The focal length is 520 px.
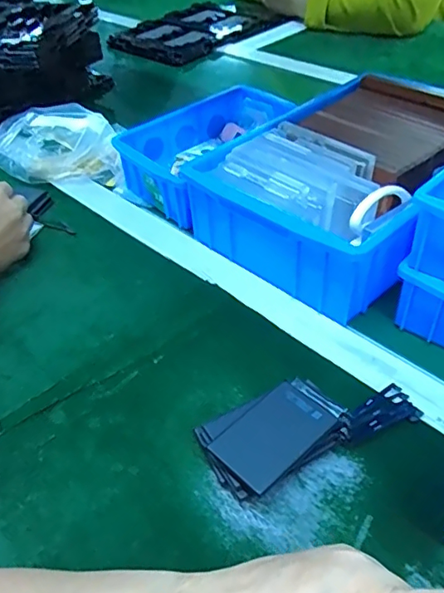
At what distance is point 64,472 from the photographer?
0.346 m

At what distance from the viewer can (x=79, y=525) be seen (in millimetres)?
317

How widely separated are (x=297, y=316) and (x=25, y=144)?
17.86 inches

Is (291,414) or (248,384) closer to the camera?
(291,414)

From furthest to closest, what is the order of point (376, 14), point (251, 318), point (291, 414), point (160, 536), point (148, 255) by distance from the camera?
point (376, 14), point (148, 255), point (251, 318), point (291, 414), point (160, 536)

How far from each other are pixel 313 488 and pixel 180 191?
321mm

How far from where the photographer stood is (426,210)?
37.2cm

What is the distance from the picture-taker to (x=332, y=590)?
0.564 feet

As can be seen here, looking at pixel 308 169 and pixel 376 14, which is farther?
pixel 376 14

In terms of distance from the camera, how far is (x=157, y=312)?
18.31 inches

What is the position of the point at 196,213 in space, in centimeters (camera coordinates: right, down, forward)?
(-2.6, -8.2, 53.1)

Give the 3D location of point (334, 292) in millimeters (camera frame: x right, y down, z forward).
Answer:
(91, -2, 434)

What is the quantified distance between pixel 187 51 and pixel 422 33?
414 millimetres

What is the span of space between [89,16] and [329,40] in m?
0.459

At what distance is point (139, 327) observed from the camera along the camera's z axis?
45.2 centimetres

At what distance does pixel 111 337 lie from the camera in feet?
1.465

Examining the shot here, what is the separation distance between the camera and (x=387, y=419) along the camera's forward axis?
1.208 feet

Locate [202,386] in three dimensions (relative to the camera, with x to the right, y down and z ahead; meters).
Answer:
(-0.016, 0.071, 0.404)

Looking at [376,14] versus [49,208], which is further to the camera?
[376,14]

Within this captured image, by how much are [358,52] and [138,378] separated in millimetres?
785

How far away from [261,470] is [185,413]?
0.087 m

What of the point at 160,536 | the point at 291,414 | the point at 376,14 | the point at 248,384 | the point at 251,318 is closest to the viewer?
the point at 160,536

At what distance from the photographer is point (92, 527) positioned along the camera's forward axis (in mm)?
317
